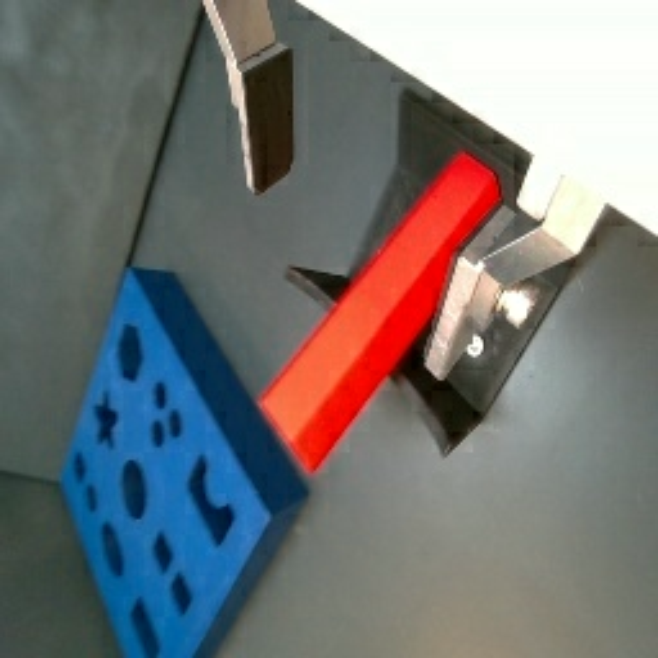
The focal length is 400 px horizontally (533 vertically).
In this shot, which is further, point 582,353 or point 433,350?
point 582,353

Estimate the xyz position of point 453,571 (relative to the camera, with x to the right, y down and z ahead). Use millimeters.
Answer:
(87, 119, 264)

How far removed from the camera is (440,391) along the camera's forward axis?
0.234m

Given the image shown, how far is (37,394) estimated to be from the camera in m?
0.492

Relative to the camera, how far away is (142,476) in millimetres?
411

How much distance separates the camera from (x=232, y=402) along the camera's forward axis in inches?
13.50

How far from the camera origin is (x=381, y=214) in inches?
11.13

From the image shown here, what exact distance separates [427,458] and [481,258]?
0.619 feet

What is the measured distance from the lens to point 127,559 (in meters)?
0.387

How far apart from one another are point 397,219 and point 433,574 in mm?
183

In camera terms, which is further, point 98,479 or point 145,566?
point 98,479

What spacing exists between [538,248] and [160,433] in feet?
1.139

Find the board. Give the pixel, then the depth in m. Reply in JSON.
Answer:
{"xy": [168, 463], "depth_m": 0.349}

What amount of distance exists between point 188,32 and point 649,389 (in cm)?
42.5

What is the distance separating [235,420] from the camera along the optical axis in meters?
0.330

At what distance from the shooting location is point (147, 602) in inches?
14.52

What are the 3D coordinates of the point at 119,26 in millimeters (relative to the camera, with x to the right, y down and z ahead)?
(-191, -217, 377)

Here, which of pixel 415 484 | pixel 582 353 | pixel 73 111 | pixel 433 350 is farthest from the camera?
pixel 73 111
